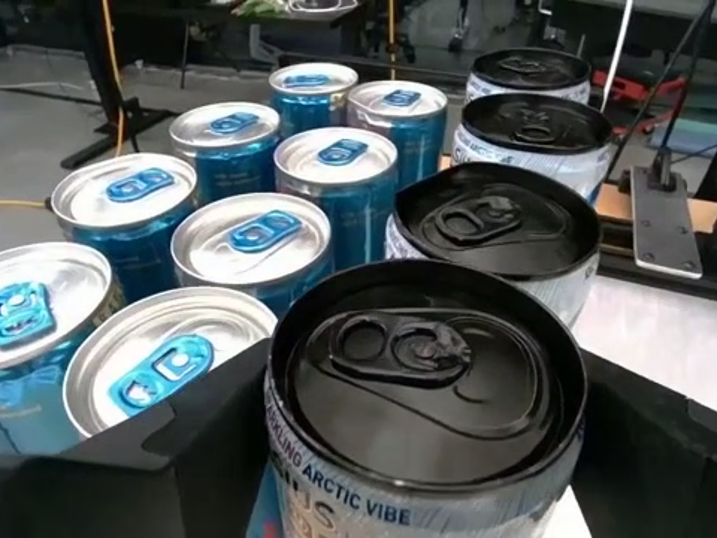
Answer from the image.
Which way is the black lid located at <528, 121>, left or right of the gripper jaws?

Right

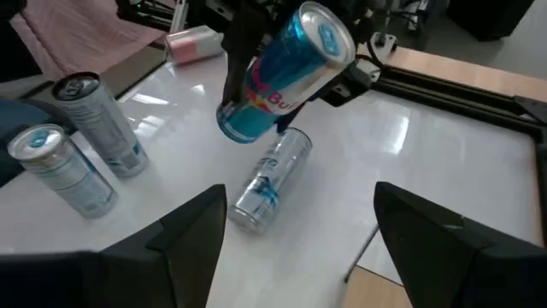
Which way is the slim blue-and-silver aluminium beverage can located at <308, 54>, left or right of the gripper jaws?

Right

